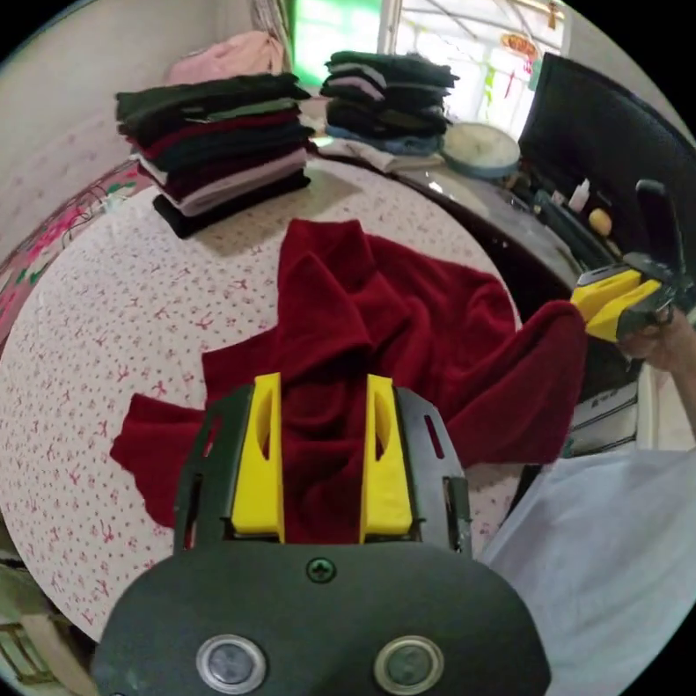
[INFO] depth at the spot at pixel (307, 197): 56.4 centimeters
[INFO] d(the spot at pixel (138, 445), the spot at pixel (129, 369)): 13.6 centimeters
[INFO] depth at the spot at pixel (129, 369): 28.3 centimeters
[INFO] estimated depth of the spot at pixel (138, 445): 21.4 centimeters
[INFO] distance camera to the spot at pixel (479, 196): 66.7 centimeters
[INFO] depth at the spot at pixel (406, 235): 50.7 centimeters
[INFO] Euclidean distance the spot at pixel (184, 267) to the spot at pixel (131, 317): 13.9 centimeters
[INFO] depth to the spot at pixel (131, 317): 33.4 centimeters
